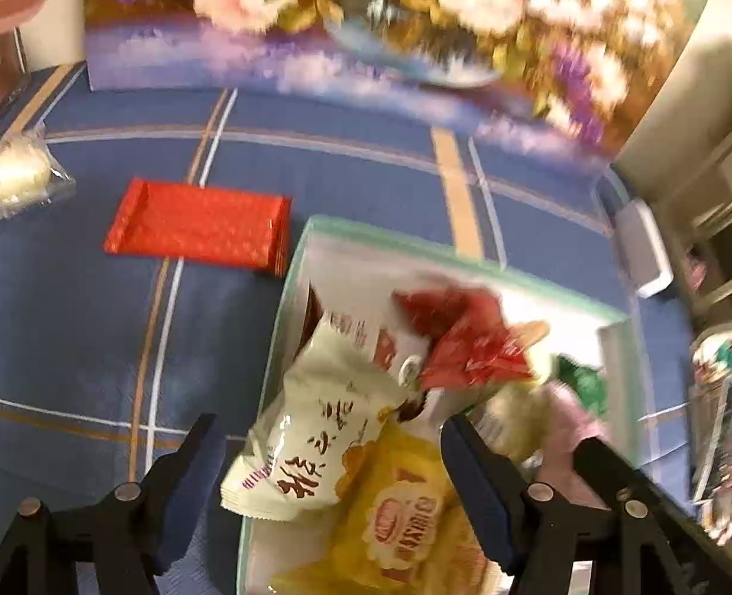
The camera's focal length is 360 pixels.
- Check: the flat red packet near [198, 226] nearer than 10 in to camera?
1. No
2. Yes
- 2.
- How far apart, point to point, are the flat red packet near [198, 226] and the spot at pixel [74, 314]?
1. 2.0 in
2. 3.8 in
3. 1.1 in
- 2.
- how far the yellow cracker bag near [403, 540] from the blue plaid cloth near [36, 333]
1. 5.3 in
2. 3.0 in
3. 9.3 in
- 3.
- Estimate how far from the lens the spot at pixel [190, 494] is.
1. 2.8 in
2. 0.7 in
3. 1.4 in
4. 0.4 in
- 1.
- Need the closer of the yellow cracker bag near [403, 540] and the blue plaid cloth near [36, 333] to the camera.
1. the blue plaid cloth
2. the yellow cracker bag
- 2.
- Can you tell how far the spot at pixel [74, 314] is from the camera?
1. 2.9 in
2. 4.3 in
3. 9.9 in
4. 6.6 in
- 4.
